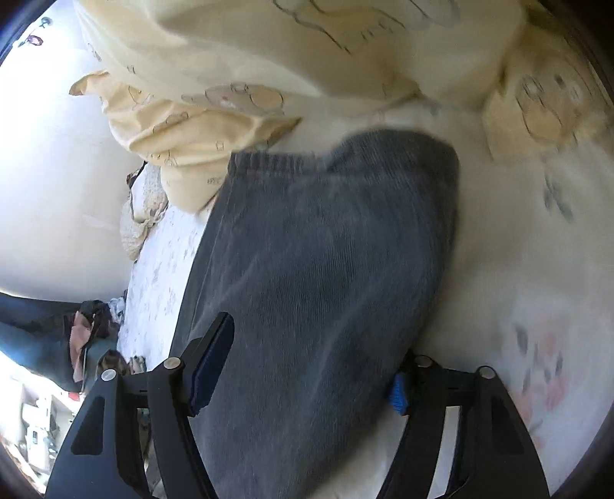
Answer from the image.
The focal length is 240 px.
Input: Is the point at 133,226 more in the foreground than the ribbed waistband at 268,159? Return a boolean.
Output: false
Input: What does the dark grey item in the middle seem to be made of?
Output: It seems to be made of soft fabric.
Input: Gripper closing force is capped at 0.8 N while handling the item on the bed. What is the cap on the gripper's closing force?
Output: 0.8 N
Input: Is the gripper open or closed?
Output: Open
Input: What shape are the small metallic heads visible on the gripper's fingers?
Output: Round
